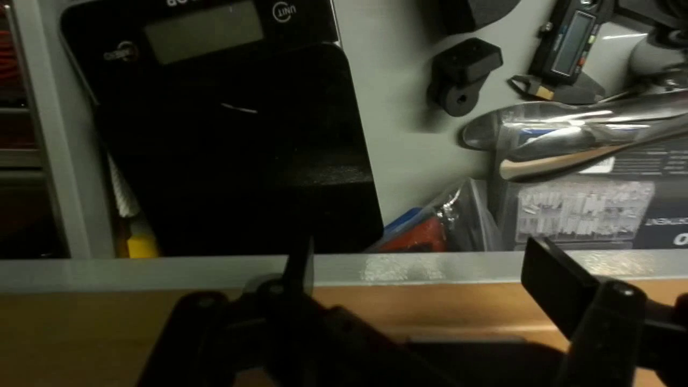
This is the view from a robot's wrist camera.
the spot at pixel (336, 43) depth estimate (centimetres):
23.4
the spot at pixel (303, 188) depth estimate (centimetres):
26.4
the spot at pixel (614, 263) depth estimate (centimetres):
23.6
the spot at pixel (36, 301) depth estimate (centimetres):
17.7
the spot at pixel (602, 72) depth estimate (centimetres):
28.9
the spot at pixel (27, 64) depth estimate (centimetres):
21.0
